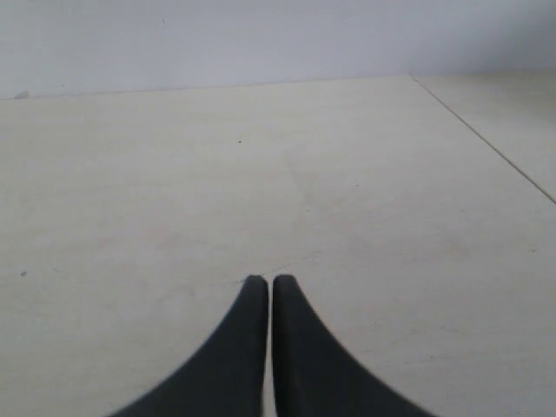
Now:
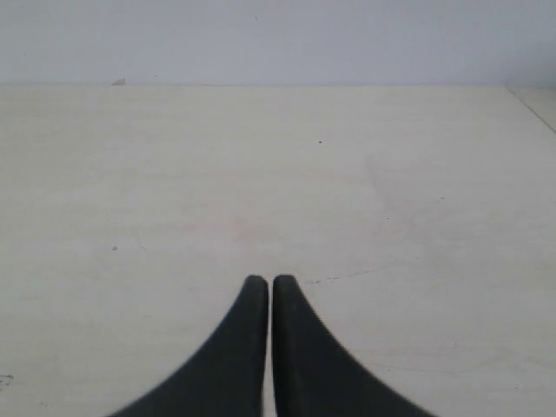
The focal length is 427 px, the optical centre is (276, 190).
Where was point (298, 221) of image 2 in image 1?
[221, 223]
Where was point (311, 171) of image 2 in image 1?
[232, 172]
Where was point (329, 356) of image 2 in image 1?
on the gripper
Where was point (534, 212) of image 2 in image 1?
[439, 191]
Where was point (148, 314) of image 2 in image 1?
[65, 339]
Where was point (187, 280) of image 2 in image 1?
[106, 297]
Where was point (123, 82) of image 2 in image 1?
[26, 95]
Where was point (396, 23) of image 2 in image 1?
[303, 21]
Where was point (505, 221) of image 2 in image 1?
[414, 202]
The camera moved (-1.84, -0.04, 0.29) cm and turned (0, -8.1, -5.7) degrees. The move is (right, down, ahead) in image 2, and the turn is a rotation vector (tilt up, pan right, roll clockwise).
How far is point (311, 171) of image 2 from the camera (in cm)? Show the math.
Same point in image 1: (232, 172)
Lens distortion: small
Corrected for the turn = (232, 172) rotated by (0, 8.1, 5.7) degrees = (294, 171)
Disparity in x = 294 − 311 = -17 px
Pixels from centre = 294 − 276 = 18 px
Depth = (focal length × move right − pixels from centre × move ahead) ÷ disparity = (427 × (-1.84) − 18 × 0.29) ÷ (-17) = (-785.68 − 5.22) ÷ (-17) = -790.9 ÷ (-17) = 46.5 cm
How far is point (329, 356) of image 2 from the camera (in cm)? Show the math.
Same point in image 1: it moves with the camera, so can't triangulate
Depth ≈ 7.7 cm
